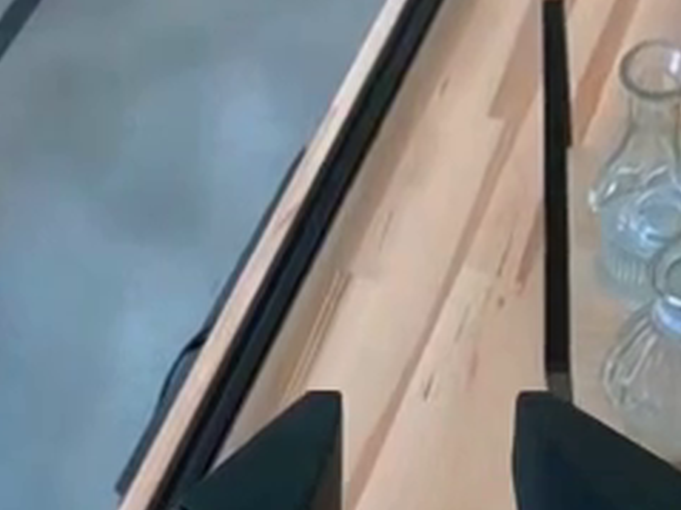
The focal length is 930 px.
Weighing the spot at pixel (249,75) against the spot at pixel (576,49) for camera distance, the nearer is the spot at pixel (576,49).
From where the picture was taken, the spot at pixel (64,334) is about 1.69 m away.
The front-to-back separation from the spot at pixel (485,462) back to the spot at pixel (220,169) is 1.24 m.
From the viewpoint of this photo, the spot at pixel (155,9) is 2.03 m away.
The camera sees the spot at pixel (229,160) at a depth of 1.79 m.
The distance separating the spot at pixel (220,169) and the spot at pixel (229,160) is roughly 0.02 m.
